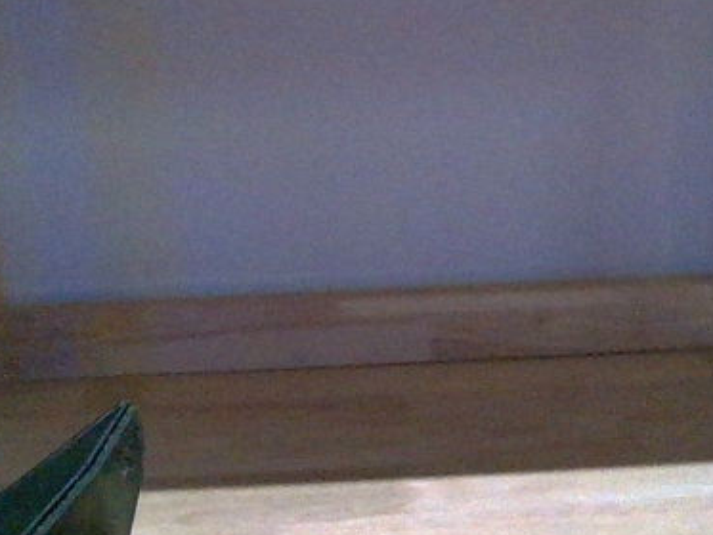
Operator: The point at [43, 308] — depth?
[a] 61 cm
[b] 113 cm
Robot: a
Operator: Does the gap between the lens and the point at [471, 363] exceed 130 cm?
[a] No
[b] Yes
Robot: a
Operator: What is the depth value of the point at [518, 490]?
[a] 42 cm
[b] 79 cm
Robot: a
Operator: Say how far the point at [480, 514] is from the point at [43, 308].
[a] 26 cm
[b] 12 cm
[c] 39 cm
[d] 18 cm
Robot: c
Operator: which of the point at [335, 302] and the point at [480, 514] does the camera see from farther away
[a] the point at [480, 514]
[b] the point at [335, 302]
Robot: b
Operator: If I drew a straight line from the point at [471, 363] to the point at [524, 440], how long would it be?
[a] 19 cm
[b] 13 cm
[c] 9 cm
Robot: b
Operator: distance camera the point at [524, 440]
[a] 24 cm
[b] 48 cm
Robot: b
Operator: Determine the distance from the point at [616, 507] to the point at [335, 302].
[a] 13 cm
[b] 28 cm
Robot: b
